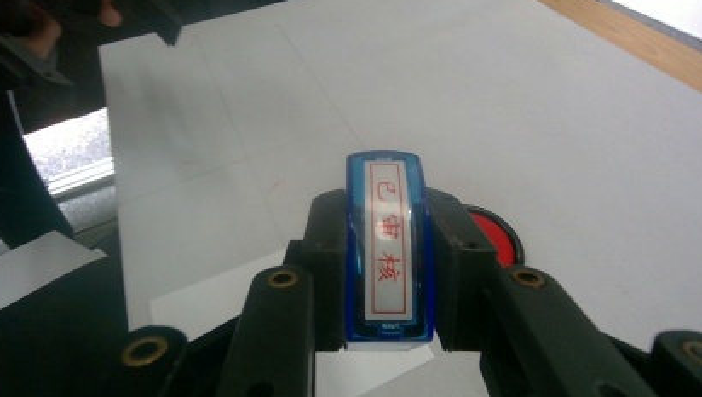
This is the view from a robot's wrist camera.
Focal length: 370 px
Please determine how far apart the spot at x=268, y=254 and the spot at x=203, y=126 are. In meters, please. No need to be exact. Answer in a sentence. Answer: The spot at x=203, y=126 lies at a distance from the spot at x=268, y=254 of about 0.15 meters.
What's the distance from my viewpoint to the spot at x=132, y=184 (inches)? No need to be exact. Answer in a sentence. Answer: In camera coordinates, the spot at x=132, y=184 has a depth of 12 inches.
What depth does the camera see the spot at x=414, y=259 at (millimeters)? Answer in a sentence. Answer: In camera coordinates, the spot at x=414, y=259 has a depth of 84 millimeters.
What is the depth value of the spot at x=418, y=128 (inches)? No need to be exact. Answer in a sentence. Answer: The spot at x=418, y=128 sits 13 inches from the camera.
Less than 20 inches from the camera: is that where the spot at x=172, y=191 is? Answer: yes
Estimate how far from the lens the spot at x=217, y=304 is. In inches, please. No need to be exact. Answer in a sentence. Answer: The distance between the lens and the spot at x=217, y=304 is 9 inches.
